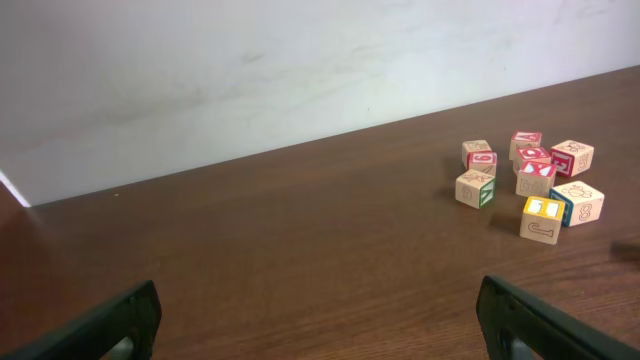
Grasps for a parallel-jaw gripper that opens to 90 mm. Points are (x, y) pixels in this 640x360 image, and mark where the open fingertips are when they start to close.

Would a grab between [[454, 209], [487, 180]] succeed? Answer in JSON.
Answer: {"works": true}

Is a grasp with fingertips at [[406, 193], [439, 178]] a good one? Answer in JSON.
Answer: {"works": false, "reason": "misses"}

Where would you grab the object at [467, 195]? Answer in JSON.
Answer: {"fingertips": [[465, 210], [496, 186]]}

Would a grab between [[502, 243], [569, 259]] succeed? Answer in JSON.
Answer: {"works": false, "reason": "misses"}

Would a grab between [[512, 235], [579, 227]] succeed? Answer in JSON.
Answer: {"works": false, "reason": "blocked"}

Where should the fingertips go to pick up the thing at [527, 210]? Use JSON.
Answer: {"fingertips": [[510, 219], [573, 232]]}

